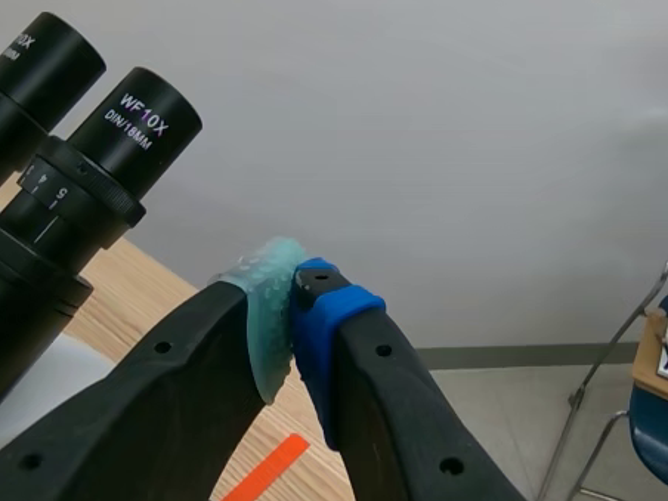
I'd like the distance from the camera to the point at 659,331. Use inches. 39.9 inches
Order the point at 544,173 and the point at 569,40 by distance to the camera: which is closest? The point at 569,40
hey which is further back, the point at 606,281 or the point at 455,101 The point at 606,281
Distance of the point at 575,340 from the lens, in inches? 58.4 inches
